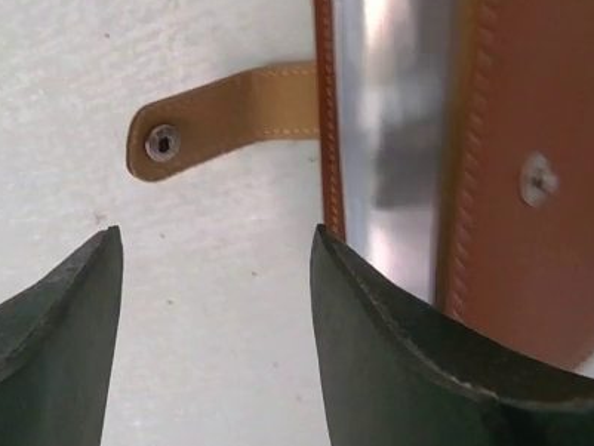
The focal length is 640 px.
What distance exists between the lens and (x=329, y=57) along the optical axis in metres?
0.15

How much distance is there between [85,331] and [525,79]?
0.286 feet

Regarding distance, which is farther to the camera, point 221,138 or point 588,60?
point 221,138

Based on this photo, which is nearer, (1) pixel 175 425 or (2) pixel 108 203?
(2) pixel 108 203

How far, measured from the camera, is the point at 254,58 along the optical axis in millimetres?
172

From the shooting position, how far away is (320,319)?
0.14 m

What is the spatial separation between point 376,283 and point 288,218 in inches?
3.10

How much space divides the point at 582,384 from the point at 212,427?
176 mm

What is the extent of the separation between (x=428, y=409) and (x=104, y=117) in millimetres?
150

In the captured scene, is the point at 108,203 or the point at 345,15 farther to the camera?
the point at 108,203

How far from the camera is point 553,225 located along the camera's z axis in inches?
5.24

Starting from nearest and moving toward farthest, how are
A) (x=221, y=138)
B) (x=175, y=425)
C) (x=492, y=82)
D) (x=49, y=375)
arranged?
(x=49, y=375) < (x=492, y=82) < (x=221, y=138) < (x=175, y=425)

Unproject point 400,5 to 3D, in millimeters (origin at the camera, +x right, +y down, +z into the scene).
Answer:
(22, -47, 137)

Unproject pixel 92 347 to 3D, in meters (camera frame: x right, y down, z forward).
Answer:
(-0.036, 0.022, 0.111)

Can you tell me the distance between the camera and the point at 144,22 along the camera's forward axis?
0.573ft

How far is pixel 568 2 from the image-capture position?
0.387ft

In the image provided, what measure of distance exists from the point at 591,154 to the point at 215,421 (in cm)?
15.2

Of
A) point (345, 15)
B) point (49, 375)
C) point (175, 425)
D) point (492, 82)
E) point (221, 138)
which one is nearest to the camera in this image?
point (49, 375)

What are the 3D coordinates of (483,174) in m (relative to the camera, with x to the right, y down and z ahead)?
(0.032, -0.009, 0.114)

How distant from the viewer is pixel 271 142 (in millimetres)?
181

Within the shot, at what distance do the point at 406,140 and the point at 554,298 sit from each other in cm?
4.5

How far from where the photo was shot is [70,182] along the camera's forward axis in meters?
0.20

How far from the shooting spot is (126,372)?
230 mm
